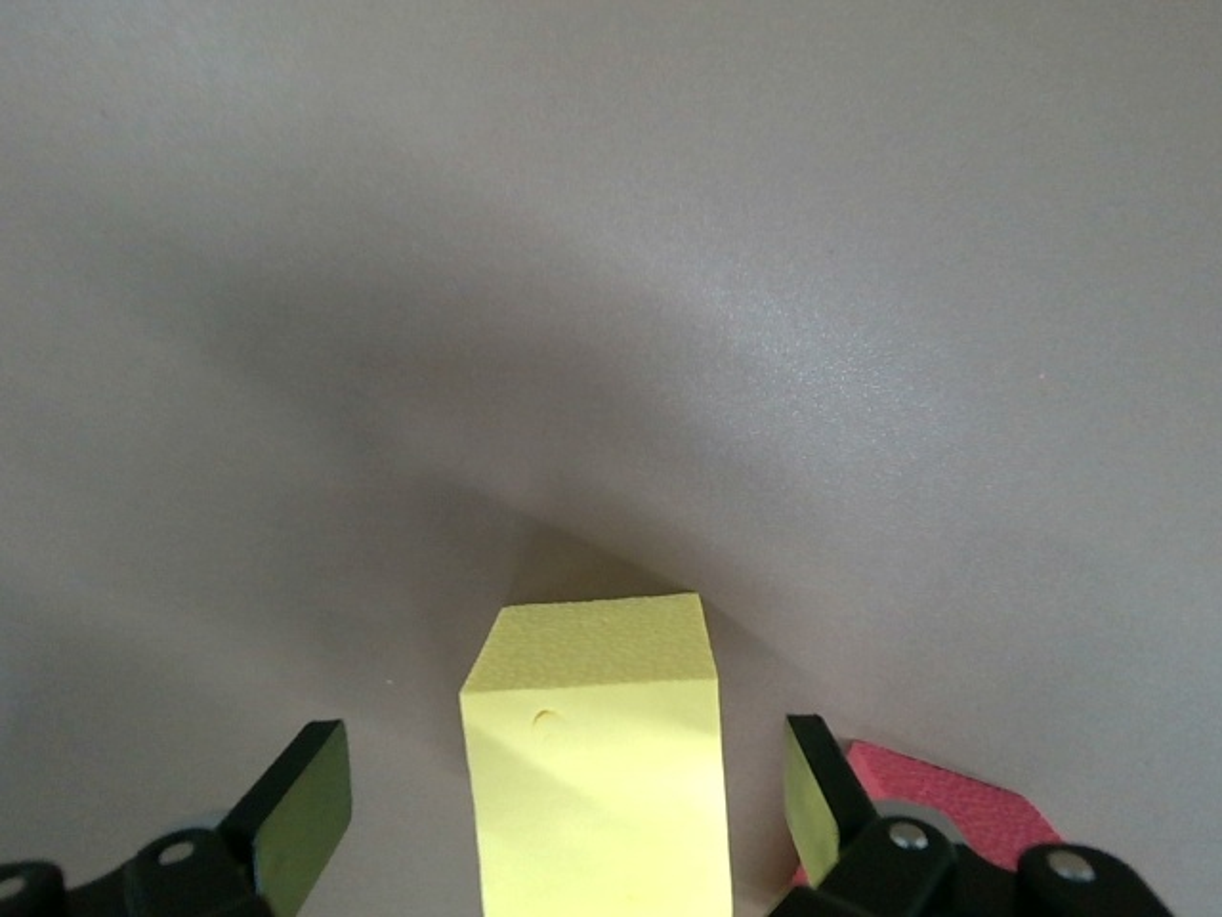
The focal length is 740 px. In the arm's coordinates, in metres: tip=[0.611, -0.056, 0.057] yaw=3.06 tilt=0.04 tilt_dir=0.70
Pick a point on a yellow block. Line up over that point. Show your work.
Yellow block: pixel (594, 757)
Where the gripper would land: (567, 728)
Error right in the picture ~ 0.007 m
Error up in the picture ~ -0.006 m
Picture right, in the arm's axes = (cos(yaw), sin(yaw)) = (cos(3.06), sin(3.06)) = (-0.997, 0.082)
Picture up, in the arm's axes = (-sin(yaw), cos(yaw)) = (-0.082, -0.997)
Move = error right * picture right + error up * picture up = 0.007 * (-0.997, 0.082) + (-0.006) * (-0.082, -0.997) = (-0.006, 0.007) m
New position = tip + move = (0.611, -0.056) + (-0.006, 0.007) = (0.605, -0.049) m
Distance to move = sqrt((-0.006)**2 + 0.007**2) = 0.009 m
Lined up to begin with (within 0.02 m)? 0.009 < 0.02, so yes
